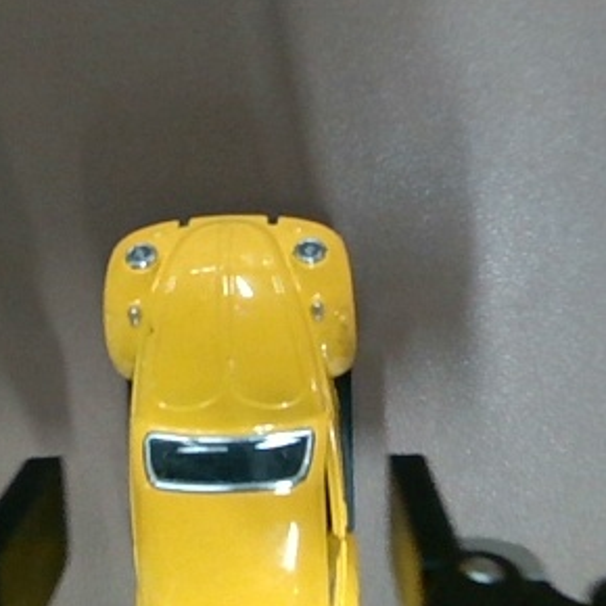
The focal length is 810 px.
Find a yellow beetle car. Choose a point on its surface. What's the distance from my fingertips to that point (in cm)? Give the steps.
Where the fingertips would meet: at (227, 485), depth ≈ 16.4 cm
Yellow beetle car: at (226, 308), depth ≈ 14.3 cm
Ahead = object depth - fingertip depth = 14.3 - 16.4 = -2.1 cm
Right of the fingertips ≈ 0.1 cm
Down from the fingertips ≈ -3.9 cm
Total distance = √(ahead² + right² + down²) = √((-2.1)² + 0.1² + (-3.9)²) = 4.4 cm
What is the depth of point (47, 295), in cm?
16.8
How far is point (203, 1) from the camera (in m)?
0.155
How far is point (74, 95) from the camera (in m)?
0.160
